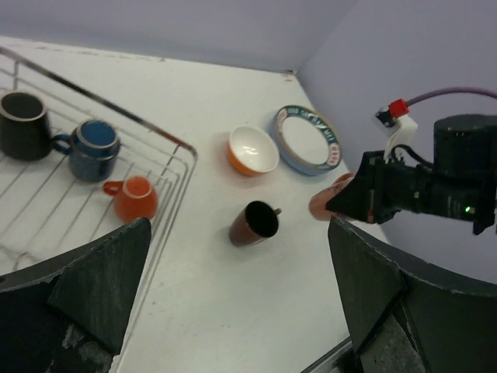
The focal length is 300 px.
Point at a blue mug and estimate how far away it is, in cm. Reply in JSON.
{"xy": [92, 147], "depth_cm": 39.2}
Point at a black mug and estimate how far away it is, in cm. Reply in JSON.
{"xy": [25, 126], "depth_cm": 36.7}
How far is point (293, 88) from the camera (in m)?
0.923
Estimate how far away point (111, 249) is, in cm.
10.7
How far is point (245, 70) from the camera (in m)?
0.833
